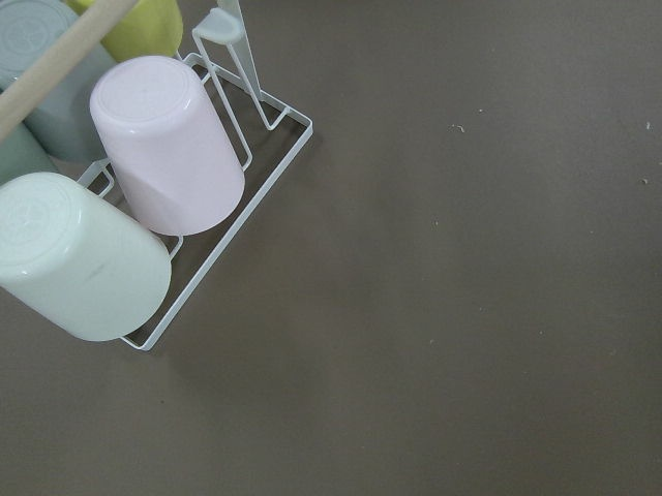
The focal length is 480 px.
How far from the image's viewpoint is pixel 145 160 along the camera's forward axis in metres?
0.24

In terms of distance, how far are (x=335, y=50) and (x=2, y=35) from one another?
0.27 metres

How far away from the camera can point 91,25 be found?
23.7cm

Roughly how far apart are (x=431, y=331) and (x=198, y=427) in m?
0.18

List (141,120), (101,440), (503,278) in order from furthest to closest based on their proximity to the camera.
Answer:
(503,278) > (101,440) > (141,120)

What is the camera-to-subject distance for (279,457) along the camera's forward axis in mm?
335

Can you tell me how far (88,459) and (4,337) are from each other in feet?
0.37

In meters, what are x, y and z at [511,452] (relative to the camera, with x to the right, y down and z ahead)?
(0.126, 0.141, 0.337)

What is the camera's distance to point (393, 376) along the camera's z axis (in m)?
0.35

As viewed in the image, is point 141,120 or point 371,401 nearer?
point 141,120

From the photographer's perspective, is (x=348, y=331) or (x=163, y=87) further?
(x=348, y=331)

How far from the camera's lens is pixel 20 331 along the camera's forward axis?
0.36 meters

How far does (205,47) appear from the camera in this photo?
0.44 meters

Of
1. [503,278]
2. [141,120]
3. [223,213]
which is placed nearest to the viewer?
[141,120]

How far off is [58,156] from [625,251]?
42.1cm

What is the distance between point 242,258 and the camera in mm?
378

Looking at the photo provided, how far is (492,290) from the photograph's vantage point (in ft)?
1.22

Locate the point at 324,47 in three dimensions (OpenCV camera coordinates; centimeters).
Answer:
(-0.7, -18.6, 43.8)

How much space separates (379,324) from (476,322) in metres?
0.07

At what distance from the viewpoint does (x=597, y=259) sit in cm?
38.0

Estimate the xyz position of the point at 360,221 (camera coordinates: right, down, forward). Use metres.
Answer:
(0.023, -0.024, 0.388)

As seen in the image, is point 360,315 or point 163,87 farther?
point 360,315

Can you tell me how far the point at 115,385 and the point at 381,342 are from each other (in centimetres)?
19.6
